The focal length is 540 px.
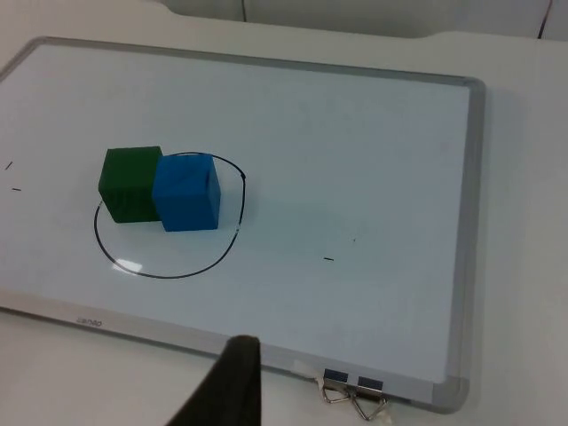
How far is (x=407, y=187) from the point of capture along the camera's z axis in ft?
1.663

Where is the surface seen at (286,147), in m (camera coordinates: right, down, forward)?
(0.003, -0.083, 0.555)

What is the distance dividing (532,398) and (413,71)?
1.293 ft

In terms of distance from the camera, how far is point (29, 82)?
2.184 feet

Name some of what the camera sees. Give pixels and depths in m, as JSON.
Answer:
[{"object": "metal binder clip", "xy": [355, 394], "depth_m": 0.383}]

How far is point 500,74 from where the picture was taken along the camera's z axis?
2.025 ft

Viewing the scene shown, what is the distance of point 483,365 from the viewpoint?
1.291 ft

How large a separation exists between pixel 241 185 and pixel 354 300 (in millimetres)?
166

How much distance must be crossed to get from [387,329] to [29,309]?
290 mm

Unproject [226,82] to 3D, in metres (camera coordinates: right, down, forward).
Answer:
(-0.066, -0.172, 0.638)

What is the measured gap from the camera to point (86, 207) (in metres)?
0.518

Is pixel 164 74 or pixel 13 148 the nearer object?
pixel 13 148

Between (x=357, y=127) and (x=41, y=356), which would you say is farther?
(x=357, y=127)

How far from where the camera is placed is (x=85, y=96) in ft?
2.092

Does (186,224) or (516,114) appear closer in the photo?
(186,224)

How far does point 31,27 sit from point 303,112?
43.3 cm

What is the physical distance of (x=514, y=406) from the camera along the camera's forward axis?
37.3 centimetres

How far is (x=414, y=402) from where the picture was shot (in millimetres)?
378
